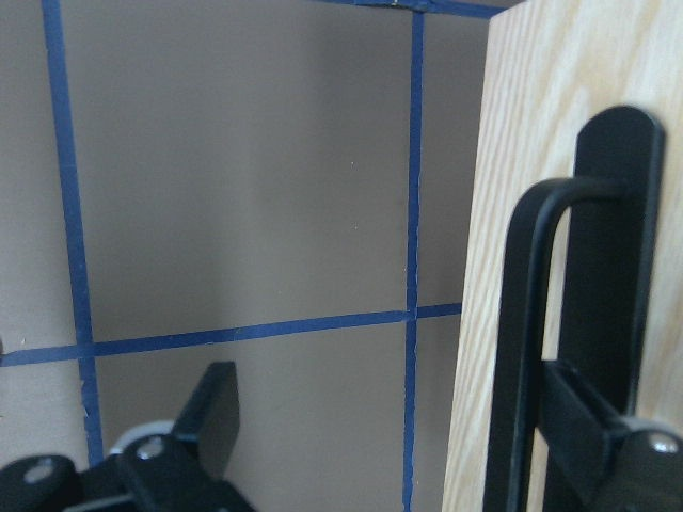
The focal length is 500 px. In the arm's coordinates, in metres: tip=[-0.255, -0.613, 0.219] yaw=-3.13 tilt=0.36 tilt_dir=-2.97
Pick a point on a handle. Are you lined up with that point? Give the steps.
Handle: pixel (522, 351)
Where the gripper would land: (268, 266)
Error right in the image ≈ 0.028 m
Error up in the image ≈ 0.014 m, after correcting for the viewing angle (in raw pixels, the point is below the landing spot)
Image right, in the arm's axes = (cos(yaw), sin(yaw)) = (cos(-3.13), sin(-3.13)) = (-1.000, -0.012)
Image up, in the arm's axes = (-sin(yaw), cos(yaw)) = (0.012, -1.000)
Move = error right · image right + error up · image up = 0.028 · (-1.000, -0.012) + 0.014 · (0.012, -1.000) = (-0.028, -0.014) m
Goal = tip + move = (-0.255, -0.613) + (-0.028, -0.014) = (-0.283, -0.627) m
Distance to move = √((-0.028)² + (-0.014)²) = 0.031 m
Lined up (within 0.02 m)? 0.031 ≥ 0.02, so no
